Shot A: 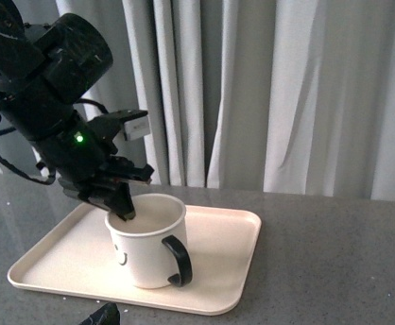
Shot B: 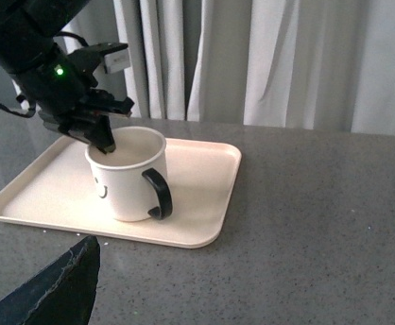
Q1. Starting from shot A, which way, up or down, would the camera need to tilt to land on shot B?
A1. Down.

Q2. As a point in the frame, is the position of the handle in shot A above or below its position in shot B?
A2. Below.

